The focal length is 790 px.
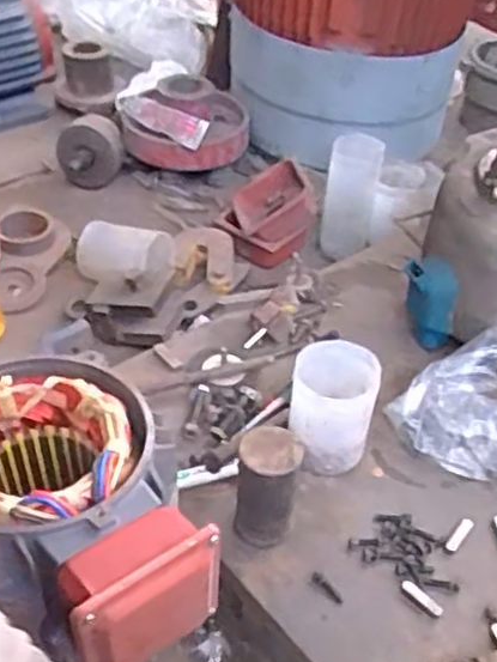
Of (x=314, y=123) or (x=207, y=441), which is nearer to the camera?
(x=207, y=441)

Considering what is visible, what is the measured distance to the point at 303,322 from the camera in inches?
34.43

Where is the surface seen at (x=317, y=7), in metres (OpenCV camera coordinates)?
(0.098, -0.438, 1.174)

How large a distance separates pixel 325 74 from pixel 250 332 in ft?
1.50

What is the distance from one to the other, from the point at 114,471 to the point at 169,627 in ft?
0.37

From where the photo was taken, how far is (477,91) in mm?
1390

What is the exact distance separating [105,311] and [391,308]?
33.1 centimetres

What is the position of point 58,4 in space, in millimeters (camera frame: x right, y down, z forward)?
(-322, -544, 1459)

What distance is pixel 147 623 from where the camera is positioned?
0.48 meters

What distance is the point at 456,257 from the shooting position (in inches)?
30.69

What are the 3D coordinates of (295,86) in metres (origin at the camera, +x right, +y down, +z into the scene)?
(0.067, -0.337, 1.180)

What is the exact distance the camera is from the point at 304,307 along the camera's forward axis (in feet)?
2.92

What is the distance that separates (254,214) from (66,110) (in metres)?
0.38

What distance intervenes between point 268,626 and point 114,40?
1.13 meters

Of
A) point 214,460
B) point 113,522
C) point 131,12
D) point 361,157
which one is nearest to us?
point 113,522

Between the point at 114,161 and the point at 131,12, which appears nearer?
the point at 114,161

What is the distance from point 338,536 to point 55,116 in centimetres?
89.8

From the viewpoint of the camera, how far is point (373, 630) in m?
0.60

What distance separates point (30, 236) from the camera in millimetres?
1084

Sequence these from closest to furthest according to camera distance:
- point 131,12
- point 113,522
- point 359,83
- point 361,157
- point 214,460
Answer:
point 113,522 → point 214,460 → point 361,157 → point 359,83 → point 131,12

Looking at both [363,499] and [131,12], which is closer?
[363,499]

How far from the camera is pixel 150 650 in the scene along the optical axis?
0.50m

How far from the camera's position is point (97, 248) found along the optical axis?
3.382 feet
